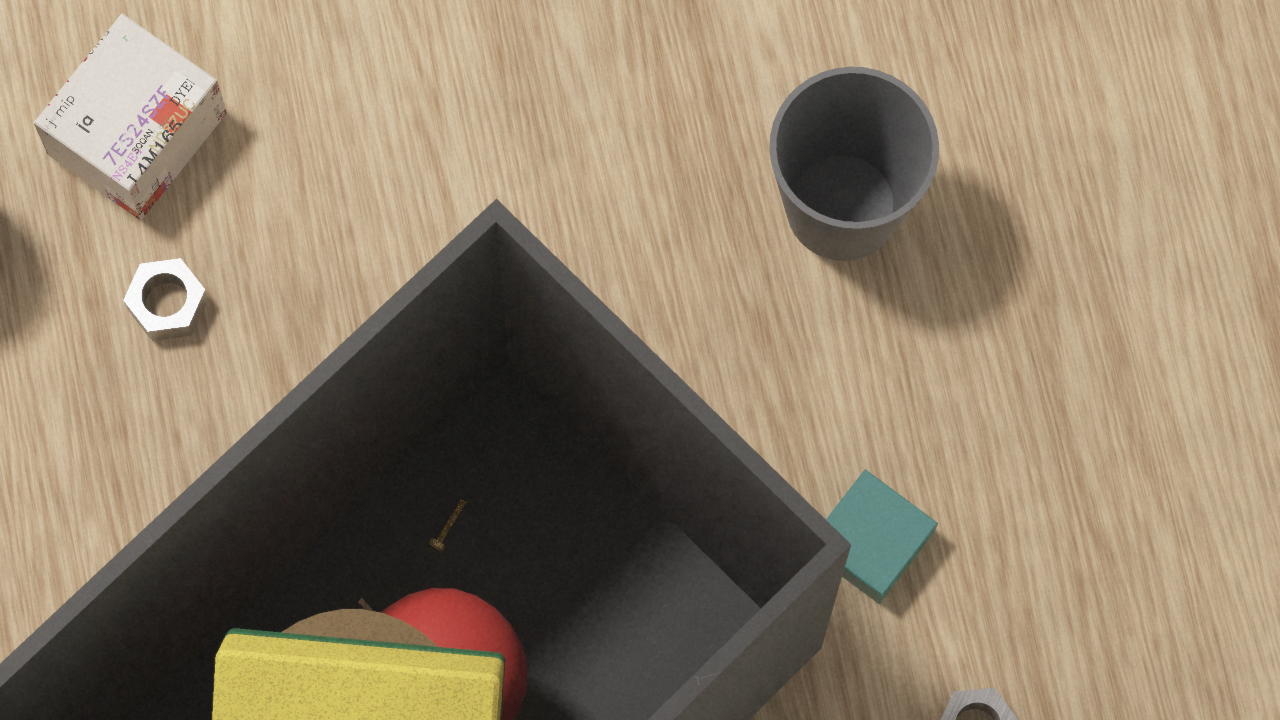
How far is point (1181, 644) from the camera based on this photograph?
175.9 centimetres

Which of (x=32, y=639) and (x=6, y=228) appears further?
(x=6, y=228)

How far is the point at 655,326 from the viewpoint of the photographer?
70.66 inches

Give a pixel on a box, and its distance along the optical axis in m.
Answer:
(131, 116), 1.768 m

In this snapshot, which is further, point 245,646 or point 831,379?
point 831,379

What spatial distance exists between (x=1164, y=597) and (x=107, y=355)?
49.1cm

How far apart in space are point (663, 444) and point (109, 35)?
1.096 ft

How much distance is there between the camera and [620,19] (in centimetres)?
183.3

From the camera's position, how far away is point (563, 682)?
5.739 ft

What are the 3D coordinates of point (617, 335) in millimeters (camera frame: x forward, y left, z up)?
(1566, 9, 10)

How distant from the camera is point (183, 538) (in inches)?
61.94

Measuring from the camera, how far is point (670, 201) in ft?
5.94

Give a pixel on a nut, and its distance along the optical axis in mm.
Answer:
(157,277), 1786 mm

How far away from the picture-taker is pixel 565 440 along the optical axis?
1.78m

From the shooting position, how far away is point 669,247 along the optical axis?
180.5cm

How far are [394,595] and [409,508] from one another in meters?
0.04

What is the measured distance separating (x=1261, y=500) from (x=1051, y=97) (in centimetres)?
21.2

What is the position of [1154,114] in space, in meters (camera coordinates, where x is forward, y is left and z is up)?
(1.823, -0.239, 0.114)
